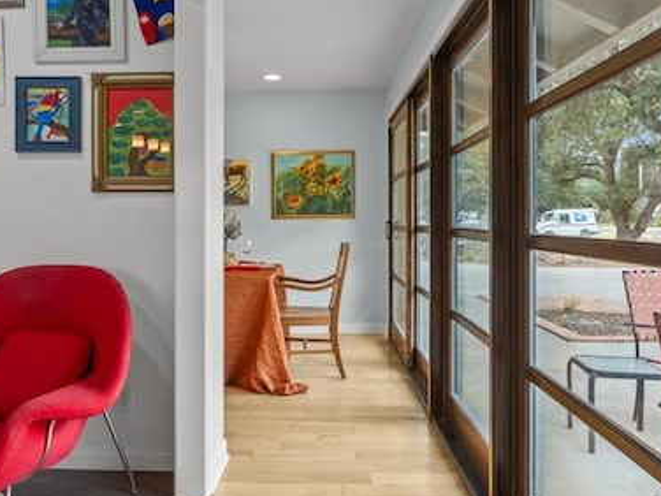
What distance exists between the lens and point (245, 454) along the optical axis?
3.07 metres

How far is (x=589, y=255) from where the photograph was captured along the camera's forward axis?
5.51ft

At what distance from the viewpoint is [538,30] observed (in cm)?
209

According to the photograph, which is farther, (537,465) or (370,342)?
(370,342)

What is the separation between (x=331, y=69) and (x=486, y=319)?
3.16 metres

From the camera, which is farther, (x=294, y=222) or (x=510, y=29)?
(x=294, y=222)

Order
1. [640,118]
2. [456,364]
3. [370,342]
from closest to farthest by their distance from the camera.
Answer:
[640,118], [456,364], [370,342]

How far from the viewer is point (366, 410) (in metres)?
3.80

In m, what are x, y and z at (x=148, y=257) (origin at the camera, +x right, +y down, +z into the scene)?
(-0.80, 0.04, 2.82)

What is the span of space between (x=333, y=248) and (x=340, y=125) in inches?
47.1

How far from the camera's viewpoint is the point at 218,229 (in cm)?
287

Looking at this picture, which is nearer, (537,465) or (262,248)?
(537,465)

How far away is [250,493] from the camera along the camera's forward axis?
2.64m

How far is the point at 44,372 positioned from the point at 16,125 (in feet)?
3.68

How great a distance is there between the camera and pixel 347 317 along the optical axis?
6283mm

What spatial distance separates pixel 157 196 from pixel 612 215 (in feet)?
6.25

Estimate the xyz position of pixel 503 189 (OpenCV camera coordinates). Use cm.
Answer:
(60, -21, 225)

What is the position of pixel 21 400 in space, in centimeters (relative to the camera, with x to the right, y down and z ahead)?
(-114, 56, 238)

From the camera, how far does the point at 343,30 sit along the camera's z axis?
4.19m

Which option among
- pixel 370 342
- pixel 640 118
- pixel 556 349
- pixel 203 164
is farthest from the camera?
pixel 370 342

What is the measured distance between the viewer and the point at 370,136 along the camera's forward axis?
6.23 meters

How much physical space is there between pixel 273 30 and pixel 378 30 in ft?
2.28

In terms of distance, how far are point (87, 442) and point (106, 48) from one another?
174cm
